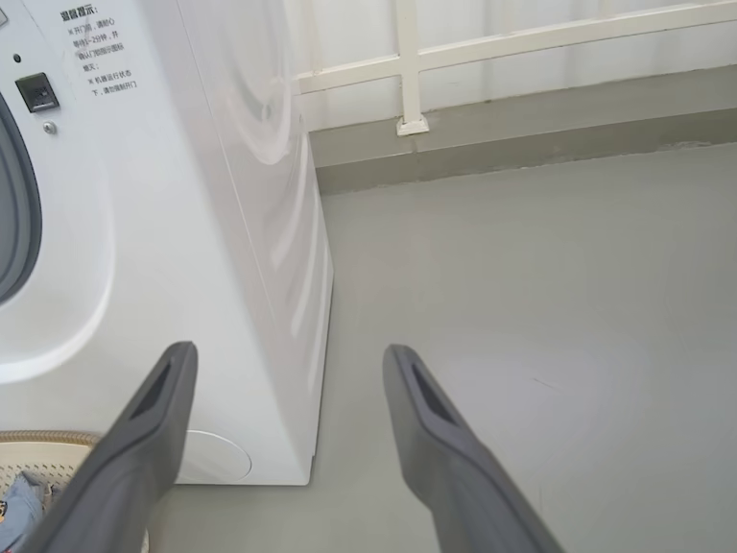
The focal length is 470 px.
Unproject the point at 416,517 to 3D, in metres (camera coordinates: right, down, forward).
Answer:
(0.047, 0.242, 0.497)

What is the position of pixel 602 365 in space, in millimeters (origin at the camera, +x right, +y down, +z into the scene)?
(273, 105, 629)

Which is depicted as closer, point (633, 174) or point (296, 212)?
point (296, 212)

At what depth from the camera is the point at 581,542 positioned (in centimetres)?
46.8

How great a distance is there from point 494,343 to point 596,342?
0.118 meters

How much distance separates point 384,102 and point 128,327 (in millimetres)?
930

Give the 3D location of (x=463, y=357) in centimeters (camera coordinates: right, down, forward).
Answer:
(12.0, 10.5, 66.2)

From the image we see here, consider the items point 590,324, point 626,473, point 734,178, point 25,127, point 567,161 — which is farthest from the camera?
point 567,161

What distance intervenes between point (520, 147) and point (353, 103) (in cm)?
38.6

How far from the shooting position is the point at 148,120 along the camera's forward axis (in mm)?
262

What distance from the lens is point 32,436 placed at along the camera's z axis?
458 mm

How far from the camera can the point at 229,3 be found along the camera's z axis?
1.169 ft

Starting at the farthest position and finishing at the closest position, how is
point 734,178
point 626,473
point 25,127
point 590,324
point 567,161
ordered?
point 567,161 → point 734,178 → point 590,324 → point 626,473 → point 25,127

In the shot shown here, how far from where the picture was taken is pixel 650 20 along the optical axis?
101.2 centimetres

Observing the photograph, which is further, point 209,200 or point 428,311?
point 428,311

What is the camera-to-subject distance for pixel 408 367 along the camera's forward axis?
0.103 meters

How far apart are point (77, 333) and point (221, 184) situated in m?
0.205

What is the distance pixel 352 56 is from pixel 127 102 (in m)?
0.904

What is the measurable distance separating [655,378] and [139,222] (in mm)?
582

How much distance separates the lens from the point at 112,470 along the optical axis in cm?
6.7

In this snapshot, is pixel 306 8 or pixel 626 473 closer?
pixel 626 473

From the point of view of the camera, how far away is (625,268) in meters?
0.766

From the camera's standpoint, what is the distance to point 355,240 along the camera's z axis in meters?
0.924
